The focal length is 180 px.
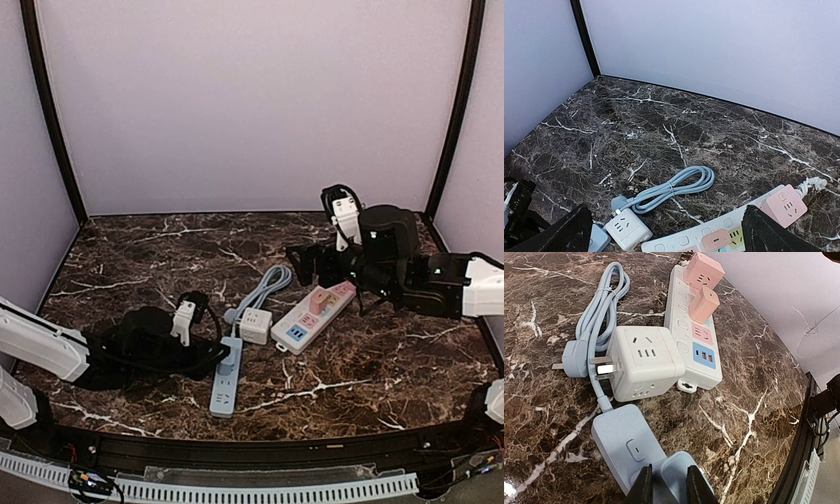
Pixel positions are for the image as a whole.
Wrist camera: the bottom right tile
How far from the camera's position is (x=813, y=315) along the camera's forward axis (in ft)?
1.507

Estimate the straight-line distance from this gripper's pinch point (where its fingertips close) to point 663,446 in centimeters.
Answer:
8.2

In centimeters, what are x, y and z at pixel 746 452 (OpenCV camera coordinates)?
(10.7, 10.0, 21.5)

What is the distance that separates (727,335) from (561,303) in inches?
11.84

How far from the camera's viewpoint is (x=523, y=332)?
0.159 m

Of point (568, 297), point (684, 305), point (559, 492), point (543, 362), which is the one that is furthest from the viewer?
point (684, 305)

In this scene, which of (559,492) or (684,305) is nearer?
(559,492)

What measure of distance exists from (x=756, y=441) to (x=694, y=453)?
0.379 feet

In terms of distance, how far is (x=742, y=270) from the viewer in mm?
586

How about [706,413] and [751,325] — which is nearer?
[706,413]

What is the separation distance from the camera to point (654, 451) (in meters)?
0.139

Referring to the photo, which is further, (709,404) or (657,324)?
(657,324)

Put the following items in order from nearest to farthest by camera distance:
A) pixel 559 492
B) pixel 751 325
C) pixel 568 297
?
pixel 559 492
pixel 568 297
pixel 751 325

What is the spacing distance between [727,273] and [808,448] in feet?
2.249

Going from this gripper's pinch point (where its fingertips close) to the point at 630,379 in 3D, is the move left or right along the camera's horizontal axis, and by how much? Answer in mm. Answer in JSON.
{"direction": "left", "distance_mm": 31}

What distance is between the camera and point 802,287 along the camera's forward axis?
447 mm

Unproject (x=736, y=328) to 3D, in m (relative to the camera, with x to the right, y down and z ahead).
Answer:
(0.158, -0.114, 0.380)

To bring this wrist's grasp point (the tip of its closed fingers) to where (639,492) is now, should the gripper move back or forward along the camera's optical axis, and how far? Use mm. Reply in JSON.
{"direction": "back", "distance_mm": 28}

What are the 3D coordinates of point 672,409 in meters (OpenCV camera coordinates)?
(0.005, 0.035, 0.200)

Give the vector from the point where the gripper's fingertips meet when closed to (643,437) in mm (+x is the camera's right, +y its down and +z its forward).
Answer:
(-22, -6, 49)

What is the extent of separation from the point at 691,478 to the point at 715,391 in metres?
0.180

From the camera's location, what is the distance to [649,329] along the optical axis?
16.3cm

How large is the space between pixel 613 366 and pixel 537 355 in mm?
92

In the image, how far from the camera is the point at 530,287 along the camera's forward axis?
190 millimetres

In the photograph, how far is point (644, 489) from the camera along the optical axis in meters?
0.067

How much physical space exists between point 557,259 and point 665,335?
28.9cm

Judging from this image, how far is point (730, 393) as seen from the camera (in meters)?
0.258
